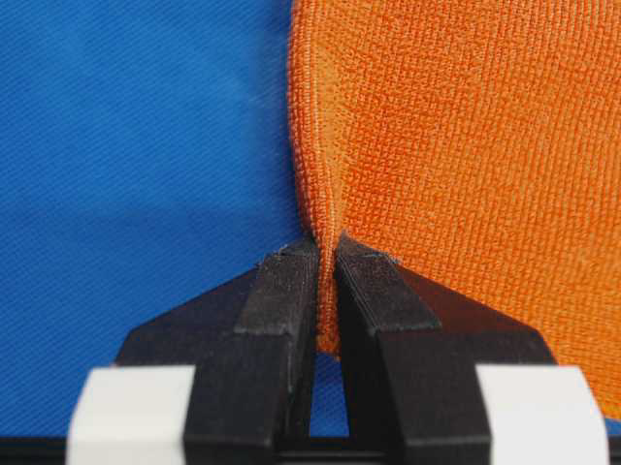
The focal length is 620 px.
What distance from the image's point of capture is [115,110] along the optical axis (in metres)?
0.16

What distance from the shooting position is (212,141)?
0.519 feet

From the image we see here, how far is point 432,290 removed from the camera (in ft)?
0.32

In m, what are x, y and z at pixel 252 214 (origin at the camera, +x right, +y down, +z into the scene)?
(-0.012, -0.004, 0.156)

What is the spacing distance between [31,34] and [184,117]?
0.154ft

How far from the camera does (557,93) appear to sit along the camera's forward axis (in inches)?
6.52

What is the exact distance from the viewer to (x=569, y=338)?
0.16m

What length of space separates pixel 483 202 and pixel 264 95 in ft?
0.21

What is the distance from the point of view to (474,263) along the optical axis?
16.3 centimetres

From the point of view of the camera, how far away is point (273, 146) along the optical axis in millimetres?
158

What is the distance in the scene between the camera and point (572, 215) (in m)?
0.16

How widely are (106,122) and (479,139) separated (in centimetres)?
9.9

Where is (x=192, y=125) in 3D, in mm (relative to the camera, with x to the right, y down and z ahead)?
(-27, -27, 159)

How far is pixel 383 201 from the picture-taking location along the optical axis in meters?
0.17

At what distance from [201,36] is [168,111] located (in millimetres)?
22

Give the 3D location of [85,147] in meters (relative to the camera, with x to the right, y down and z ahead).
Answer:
(-0.055, -0.021, 0.159)

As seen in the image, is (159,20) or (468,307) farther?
(159,20)

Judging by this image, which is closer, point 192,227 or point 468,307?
point 468,307

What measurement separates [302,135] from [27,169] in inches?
2.81

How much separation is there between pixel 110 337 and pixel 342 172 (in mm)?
73
